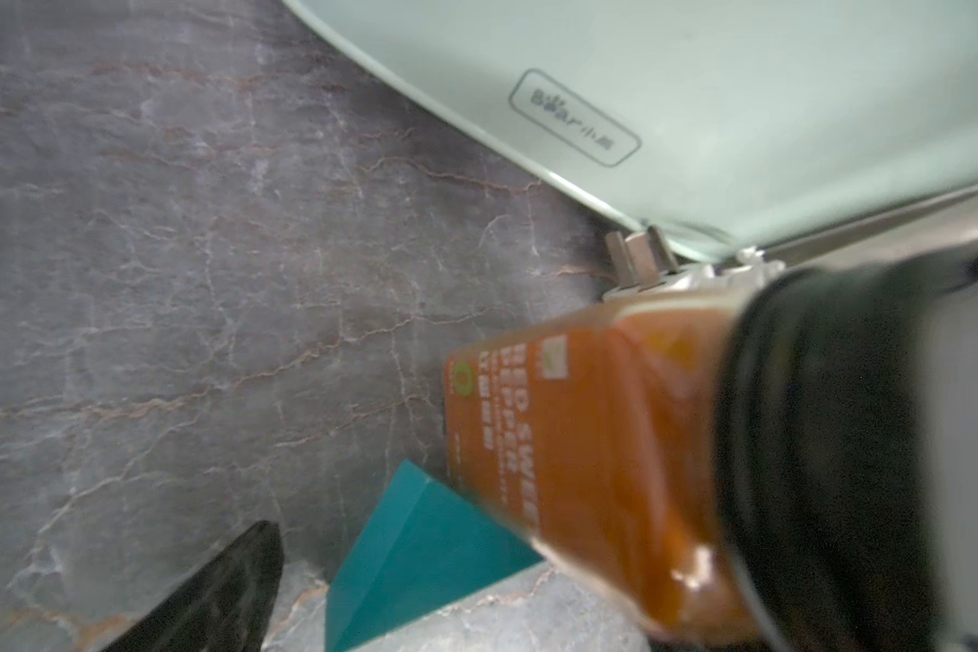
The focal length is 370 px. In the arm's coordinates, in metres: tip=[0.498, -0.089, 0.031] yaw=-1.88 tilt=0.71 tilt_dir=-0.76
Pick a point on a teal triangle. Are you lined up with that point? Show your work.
Teal triangle: pixel (419, 558)
Going straight down, the gripper lands at: (452, 536)
Gap right in the image ≈ -0.011 m
Gap up in the image ≈ -0.001 m
Image right, in the arm's axes = (cos(yaw), sin(yaw)) = (cos(-1.88), sin(-1.88)) = (-0.304, -0.953)
Image up, in the arm's axes = (-sin(yaw), cos(yaw)) = (0.953, -0.304)
Move = gap right × image right + gap up × image up = -0.011 × (-0.304, -0.953) + (-0.001) × (0.953, -0.304) = (0.002, 0.011) m
Goal = tip + move = (0.498, -0.089) + (0.002, 0.011) = (0.500, -0.078) m
Distance to move = √(0.002² + 0.011²) = 0.011 m
Lined up (within 0.02 m)? 0.011 < 0.02, so yes
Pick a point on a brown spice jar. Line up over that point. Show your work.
Brown spice jar: pixel (584, 452)
Going straight down, the gripper lands at: (452, 536)
Gap right in the image ≈ 0.001 m
Gap up in the image ≈ 0.027 m
Image right, in the arm's axes = (cos(yaw), sin(yaw)) = (cos(-1.88), sin(-1.88)) = (-0.304, -0.953)
Image up, in the arm's axes = (-sin(yaw), cos(yaw)) = (0.953, -0.304)
Move = gap right × image right + gap up × image up = 0.001 × (-0.304, -0.953) + 0.027 × (0.953, -0.304) = (0.025, -0.009) m
Goal = tip + move = (0.498, -0.089) + (0.025, -0.009) = (0.523, -0.098) m
Distance to move = √(0.025² + (-0.009)²) = 0.027 m
Lined up to begin with (within 0.02 m)? 0.027 ≥ 0.02, so no
